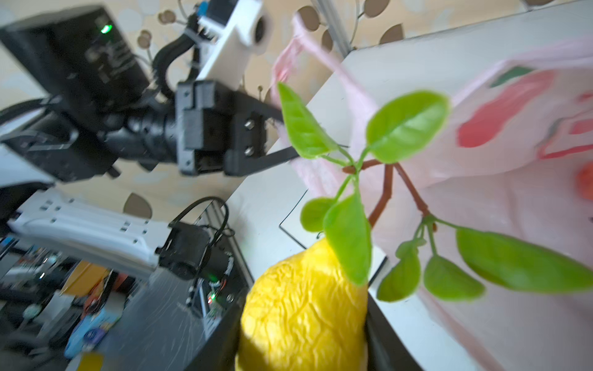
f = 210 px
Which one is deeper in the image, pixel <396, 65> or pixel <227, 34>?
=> pixel <396, 65>
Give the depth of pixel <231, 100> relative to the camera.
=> about 167 mm
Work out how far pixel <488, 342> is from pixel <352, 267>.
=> about 234 mm
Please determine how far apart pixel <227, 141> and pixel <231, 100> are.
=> about 32 mm
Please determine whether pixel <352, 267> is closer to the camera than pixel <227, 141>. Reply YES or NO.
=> YES
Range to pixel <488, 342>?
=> about 200 mm
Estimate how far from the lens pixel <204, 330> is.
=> about 416 mm
